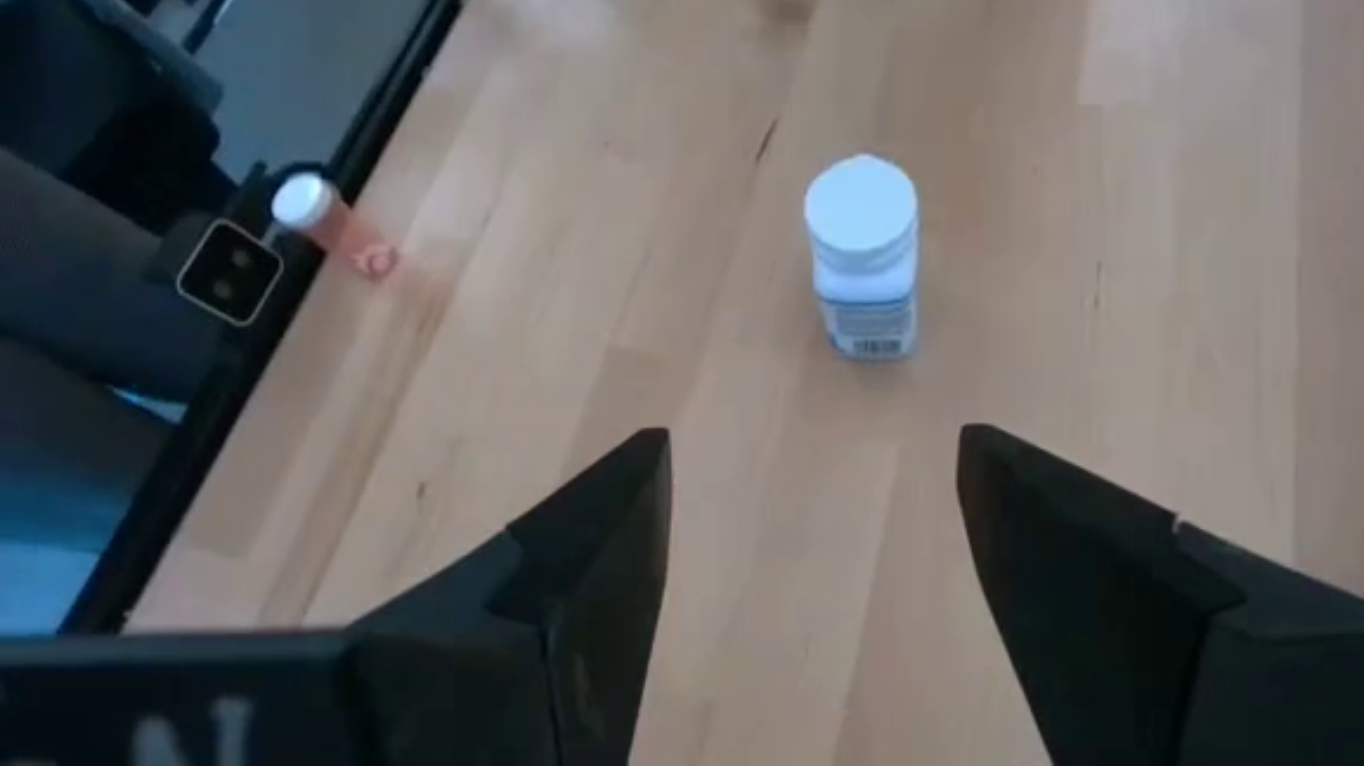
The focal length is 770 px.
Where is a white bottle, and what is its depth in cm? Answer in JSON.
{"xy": [859, 199], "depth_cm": 26.7}
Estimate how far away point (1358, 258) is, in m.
0.30
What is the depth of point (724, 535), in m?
0.31
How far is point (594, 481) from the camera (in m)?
0.09
